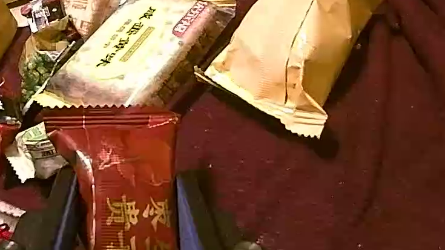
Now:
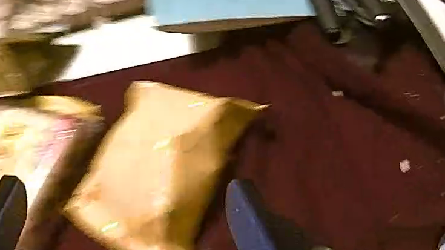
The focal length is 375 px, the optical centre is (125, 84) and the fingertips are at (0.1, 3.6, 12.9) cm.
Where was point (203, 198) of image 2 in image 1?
[336, 63]
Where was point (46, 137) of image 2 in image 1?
[180, 16]
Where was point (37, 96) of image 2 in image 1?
out of view
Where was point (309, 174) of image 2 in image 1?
[430, 62]
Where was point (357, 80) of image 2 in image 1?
out of view
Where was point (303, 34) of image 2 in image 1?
out of view
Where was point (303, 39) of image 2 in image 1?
out of view
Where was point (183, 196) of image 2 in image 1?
[319, 52]
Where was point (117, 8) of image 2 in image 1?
out of view
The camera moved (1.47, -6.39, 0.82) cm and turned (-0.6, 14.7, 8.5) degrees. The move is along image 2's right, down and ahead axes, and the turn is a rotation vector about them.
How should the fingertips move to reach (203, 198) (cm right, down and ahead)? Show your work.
In image 1: (336, 63)
Lens distortion: large, but it mostly cancels out here
With the camera's turn undone = (336, 63) rotated by (0.6, -14.7, -8.5) degrees = (219, 40)
Parallax in y = 40 − 198 = -158 px
Pixels from centre = 40 − 84 = -44 px
Depth = (focal length × move down − pixels from centre × move ahead) ÷ parallax = (375 × (-6.39) − (-44) × 0.82) ÷ (-158) = (-2396.25 − (-36.08)) ÷ (-158) = -2360.17 ÷ (-158) = 14.9 cm
Right of the camera ≈ 3.3 cm
Down from the camera ≈ 4.7 cm
From the fingertips = (right, down, depth) − fingertips = (3.3, 4.7, 14.9) − (0.1, 3.6, 12.9) = (3.2, 1.1, 2.0) cm
Between the fingers? no
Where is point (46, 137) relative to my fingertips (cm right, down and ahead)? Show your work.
In image 1: (180, 16)
Lens distortion: small
With the camera's turn undone = (180, 16) rotated by (0.6, -14.7, -8.5) degrees = (73, 12)
Parallax in y = 12 − 137 = -125 px
Pixels from centre = 12 − 84 = -72 px
Depth = (focal length × move down − pixels from centre × move ahead) ÷ parallax = (375 × (-6.39) − (-72) × 0.82) ÷ (-125) = (-2396.25 − (-59.04)) ÷ (-125) = -2337.21 ÷ (-125) = 18.7 cm
Right of the camera = (x − centre x) × depth ÷ focal length = (46 − 125) × 18.7 ÷ 375 = -3.9 cm
Down from the camera = (y − centre y) × depth ÷ focal length = (137 − 84) × 18.7 ÷ 375 = 2.6 cm
From the fingertips = (right, down, depth) − fingertips = (-3.9, 2.6, 18.7) − (0.1, 3.6, 12.9) = (-4.0, -1.0, 5.8) cm
Between the fingers? no
